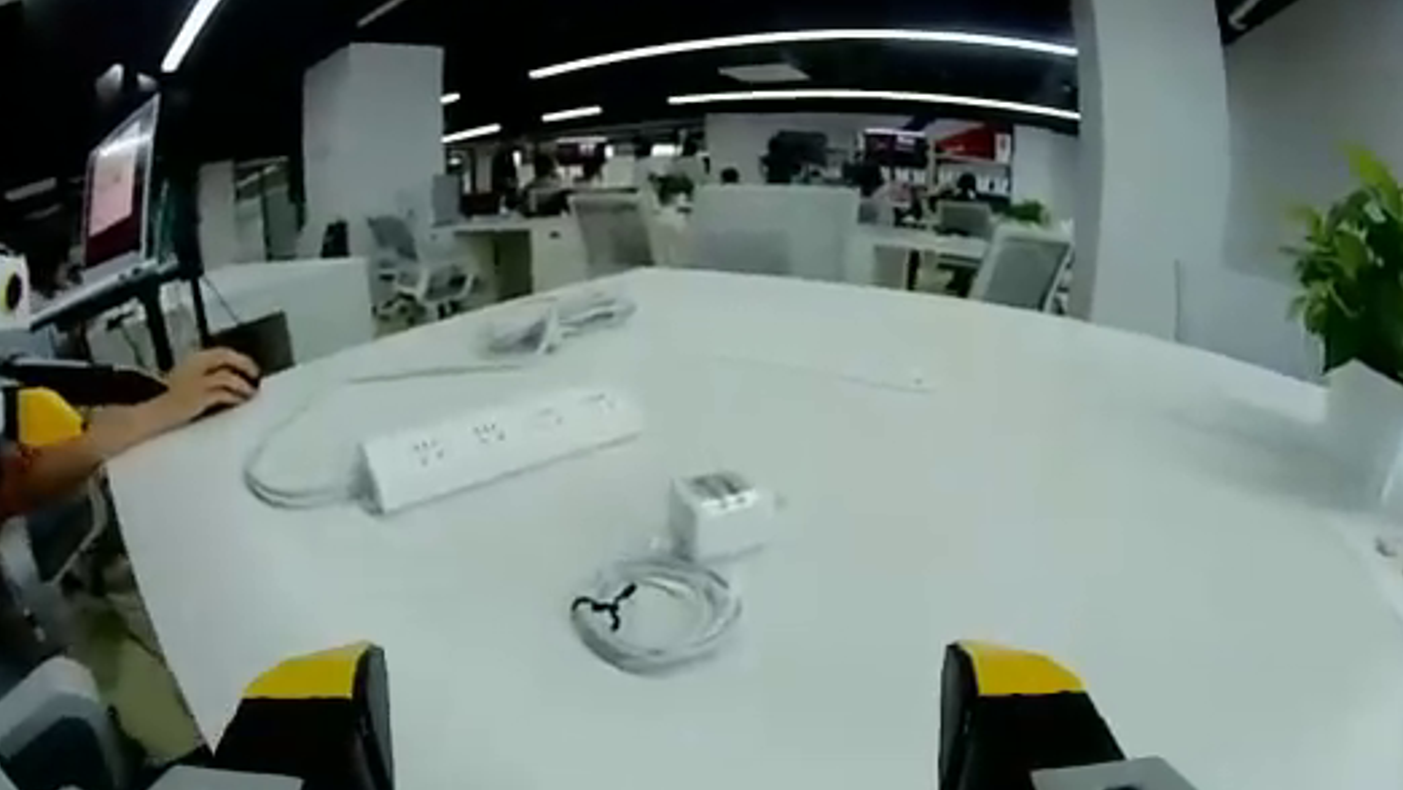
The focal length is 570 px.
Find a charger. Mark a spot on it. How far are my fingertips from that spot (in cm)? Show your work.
Where the fingertips would meet: at (713, 643), depth ~ 12.8 cm
Charger: at (718, 514), depth ~ 28.1 cm
Ahead = object depth - fingertip depth = 28.1 - 12.8 = 15.3 cm
Right of the fingertips ~ 1.5 cm
Down from the fingertips ~ -0.4 cm
Total distance = sqrt(ahead**2 + right**2 + down**2) = sqrt(15.3**2 + 1.5**2 + (-0.4)**2) = 15.4 cm
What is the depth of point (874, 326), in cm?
77.7
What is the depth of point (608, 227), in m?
2.239
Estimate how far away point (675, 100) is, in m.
5.103
